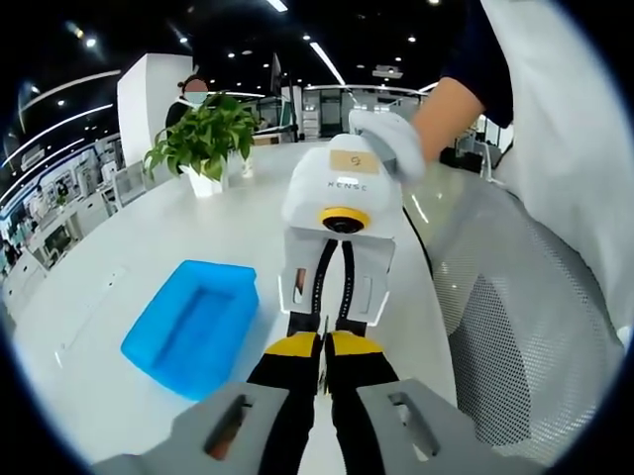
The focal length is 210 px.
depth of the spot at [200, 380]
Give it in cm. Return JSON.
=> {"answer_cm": 11.8}
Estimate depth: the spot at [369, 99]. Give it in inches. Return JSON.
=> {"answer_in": 194.8}
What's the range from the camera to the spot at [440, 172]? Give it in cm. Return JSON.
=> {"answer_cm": 382.4}
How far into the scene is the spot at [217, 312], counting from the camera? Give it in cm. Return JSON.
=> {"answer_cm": 23.8}
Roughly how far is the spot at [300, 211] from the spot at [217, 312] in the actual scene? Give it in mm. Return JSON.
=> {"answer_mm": 210}
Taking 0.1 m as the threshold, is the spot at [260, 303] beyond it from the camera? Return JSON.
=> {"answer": true}
